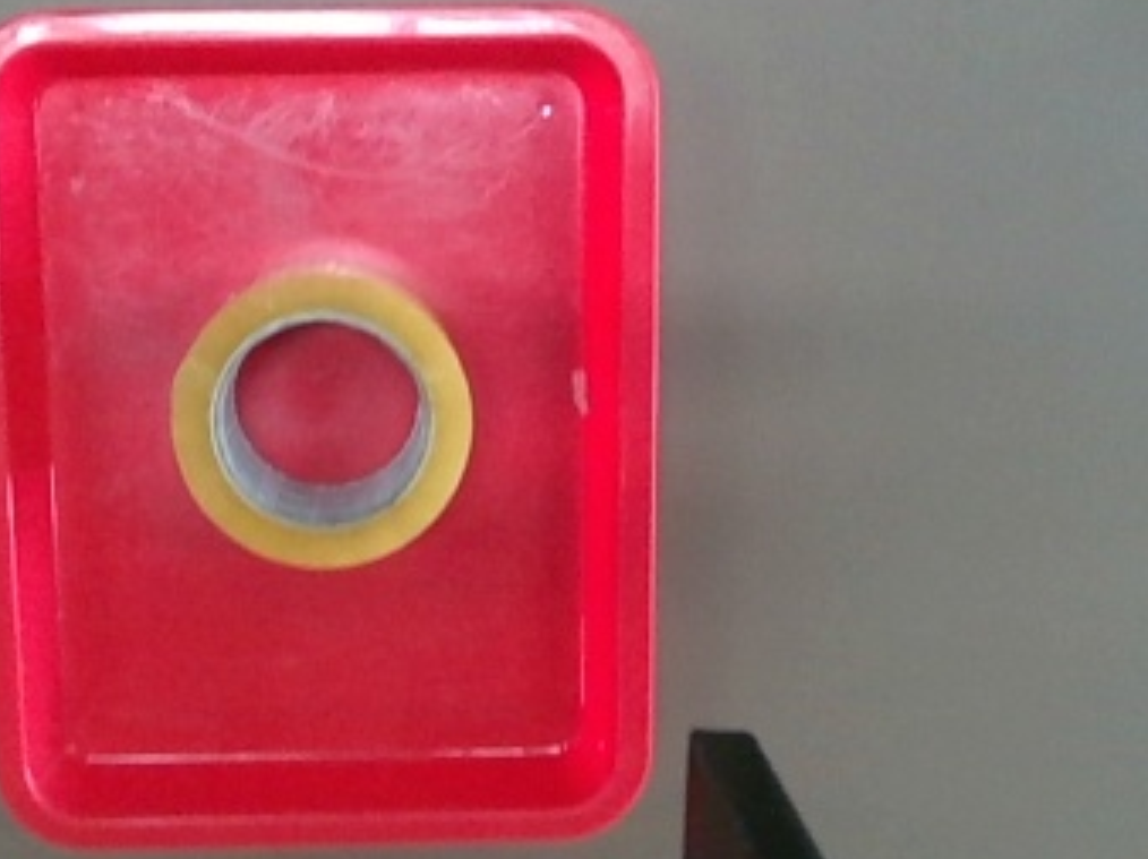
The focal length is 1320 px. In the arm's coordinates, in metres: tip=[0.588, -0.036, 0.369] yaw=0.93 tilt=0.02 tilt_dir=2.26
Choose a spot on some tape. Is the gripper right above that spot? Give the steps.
Tape: pixel (303, 524)
Spot straight below the gripper: (359, 346)
Error right in the picture ≈ -0.020 m
Error up in the picture ≈ -0.061 m
Picture right, in the arm's axes = (cos(yaw), sin(yaw)) = (cos(0.93), sin(0.93)) = (0.598, 0.802)
Picture up, in the arm's axes = (-sin(yaw), cos(yaw)) = (-0.802, 0.598)
Move = error right × picture right + error up × picture up = -0.020 × (0.598, 0.802) + (-0.061) × (-0.802, 0.598) = (0.037, -0.053) m
New position = tip + move = (0.588, -0.036) + (0.037, -0.053) = (0.625, -0.089) m
Length of the move = √(0.037² + (-0.053)²) = 0.065 m
Lined up (within 0.02 m)? 0.065 ≥ 0.02, so no
